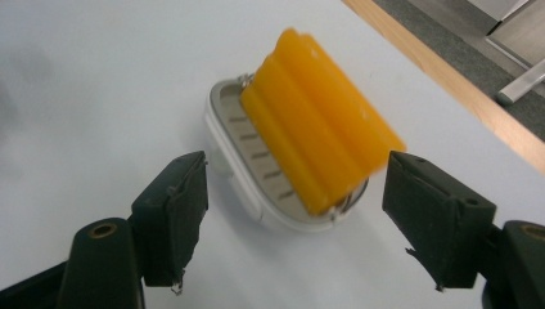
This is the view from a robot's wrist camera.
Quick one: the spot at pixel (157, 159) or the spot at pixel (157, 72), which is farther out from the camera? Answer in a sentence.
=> The spot at pixel (157, 72), it's more distant.
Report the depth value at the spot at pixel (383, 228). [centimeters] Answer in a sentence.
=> The spot at pixel (383, 228) sits about 22.2 centimetres away.
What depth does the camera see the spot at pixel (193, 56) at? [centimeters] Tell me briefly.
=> 28.3 centimetres or so.
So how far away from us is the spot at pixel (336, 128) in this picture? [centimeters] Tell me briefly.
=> 17.1 centimetres or so.
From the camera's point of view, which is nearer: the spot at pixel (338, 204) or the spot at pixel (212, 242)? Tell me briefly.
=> The spot at pixel (338, 204), I think.
